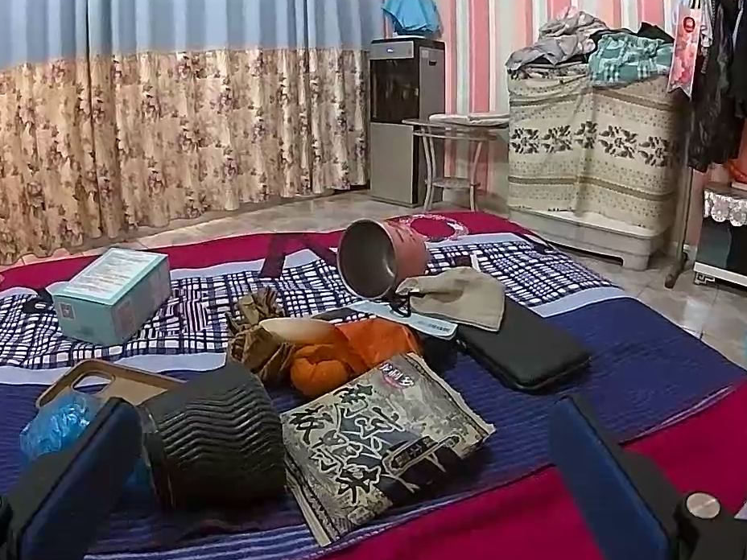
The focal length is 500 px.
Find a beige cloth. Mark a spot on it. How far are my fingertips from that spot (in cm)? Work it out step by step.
Where the fingertips would meet: pixel (339, 392), depth: about 13.1 cm
Beige cloth: pixel (468, 297), depth: about 41.6 cm
Forward = object depth - fingertip depth = 41.6 - 13.1 = 28.5 cm
Right of the fingertips: about 11.0 cm
Down from the fingertips: about -0.5 cm
Total distance = sqrt(forward^2 + right^2 + down^2) = sqrt(28.5^2 + 11.0^2 + (-0.5)^2) = 30.6 cm
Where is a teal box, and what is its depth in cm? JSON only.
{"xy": [106, 304], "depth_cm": 38.4}
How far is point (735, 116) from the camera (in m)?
1.467
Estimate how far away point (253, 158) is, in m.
2.794
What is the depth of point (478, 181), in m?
2.800
